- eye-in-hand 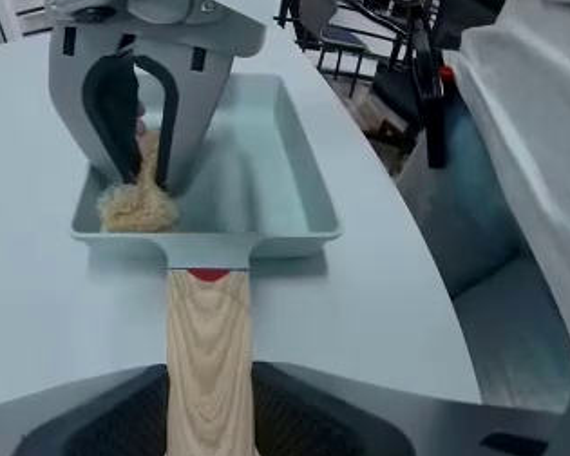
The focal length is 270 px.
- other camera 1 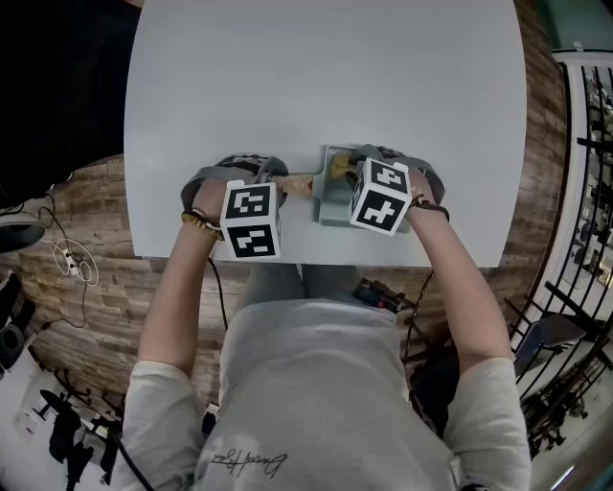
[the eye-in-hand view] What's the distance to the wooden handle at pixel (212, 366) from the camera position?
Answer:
4.1 inches
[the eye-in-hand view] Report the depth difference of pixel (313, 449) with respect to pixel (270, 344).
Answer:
-2.8 inches
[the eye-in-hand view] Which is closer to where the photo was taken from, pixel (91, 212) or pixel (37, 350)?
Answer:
Pixel (37, 350)
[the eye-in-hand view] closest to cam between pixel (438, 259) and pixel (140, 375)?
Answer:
Pixel (140, 375)
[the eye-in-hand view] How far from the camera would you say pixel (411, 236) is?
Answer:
8.5 inches
